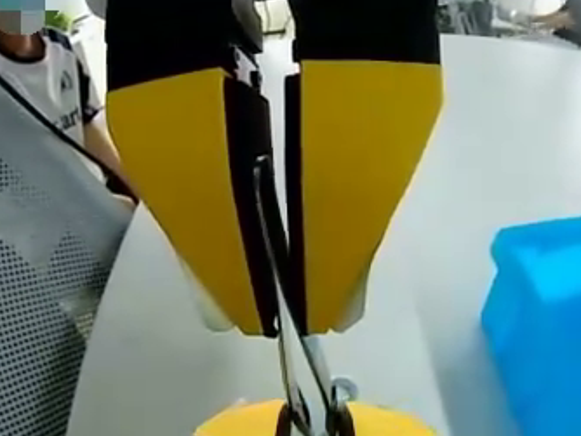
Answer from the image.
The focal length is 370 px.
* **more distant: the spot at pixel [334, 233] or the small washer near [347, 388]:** The small washer near [347, 388].
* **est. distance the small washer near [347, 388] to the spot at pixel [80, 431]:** 13.0 centimetres.
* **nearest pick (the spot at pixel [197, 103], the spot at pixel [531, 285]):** The spot at pixel [197, 103].
